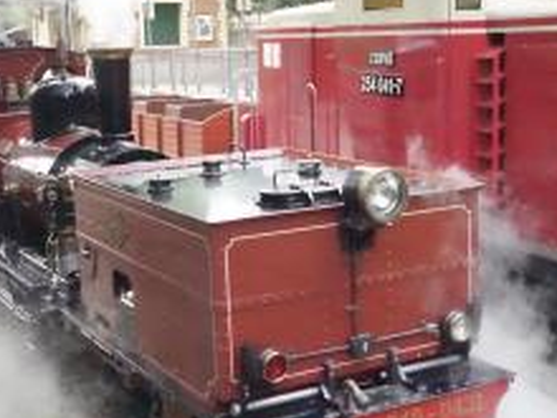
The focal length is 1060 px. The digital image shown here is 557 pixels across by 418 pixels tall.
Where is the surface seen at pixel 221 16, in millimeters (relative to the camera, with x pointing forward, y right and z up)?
(28666, -1544, 5233)

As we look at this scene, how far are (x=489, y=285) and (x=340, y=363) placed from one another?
2.59 m

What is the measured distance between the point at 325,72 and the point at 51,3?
14.2 ft

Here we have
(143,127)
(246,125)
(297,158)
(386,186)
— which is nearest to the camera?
(386,186)

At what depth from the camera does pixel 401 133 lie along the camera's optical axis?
7.71 metres

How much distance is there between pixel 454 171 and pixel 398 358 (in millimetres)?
2363

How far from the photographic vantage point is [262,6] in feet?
112

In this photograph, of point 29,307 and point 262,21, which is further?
point 262,21

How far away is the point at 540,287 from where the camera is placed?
22.6 feet

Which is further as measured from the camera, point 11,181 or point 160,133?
point 160,133

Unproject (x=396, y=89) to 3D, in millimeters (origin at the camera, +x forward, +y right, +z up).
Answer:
(7667, 859, 867)

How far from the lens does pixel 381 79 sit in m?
7.84

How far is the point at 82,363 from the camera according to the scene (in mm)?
7680

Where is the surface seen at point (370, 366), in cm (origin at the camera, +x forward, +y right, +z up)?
(507, 44, -75)

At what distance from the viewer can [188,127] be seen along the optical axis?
10964 millimetres

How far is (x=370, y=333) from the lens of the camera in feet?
16.5

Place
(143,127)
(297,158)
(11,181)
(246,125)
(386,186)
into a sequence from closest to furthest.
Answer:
(386,186)
(297,158)
(11,181)
(246,125)
(143,127)

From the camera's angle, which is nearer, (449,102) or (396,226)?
(396,226)

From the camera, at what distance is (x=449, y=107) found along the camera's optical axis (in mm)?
7138

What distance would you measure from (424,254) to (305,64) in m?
4.12

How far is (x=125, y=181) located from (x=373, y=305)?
5.40 feet

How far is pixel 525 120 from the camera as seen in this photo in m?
6.91

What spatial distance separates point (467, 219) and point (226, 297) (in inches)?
54.3
